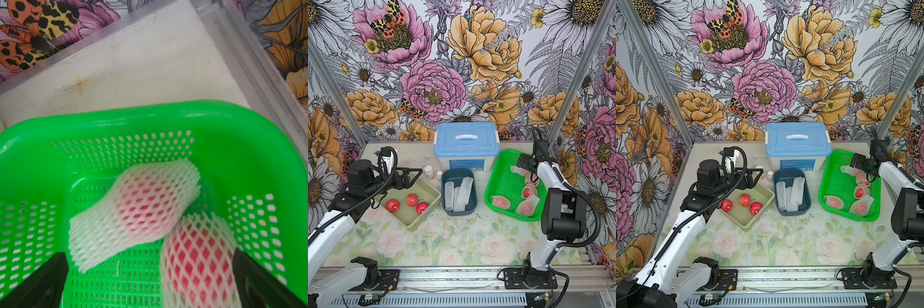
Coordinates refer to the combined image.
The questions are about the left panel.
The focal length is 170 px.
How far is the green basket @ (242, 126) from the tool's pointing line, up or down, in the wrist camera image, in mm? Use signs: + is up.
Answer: 53
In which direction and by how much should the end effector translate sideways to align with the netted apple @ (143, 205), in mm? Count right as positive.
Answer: -7
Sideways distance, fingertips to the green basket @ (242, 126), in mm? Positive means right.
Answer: 66
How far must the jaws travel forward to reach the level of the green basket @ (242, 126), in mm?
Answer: 61
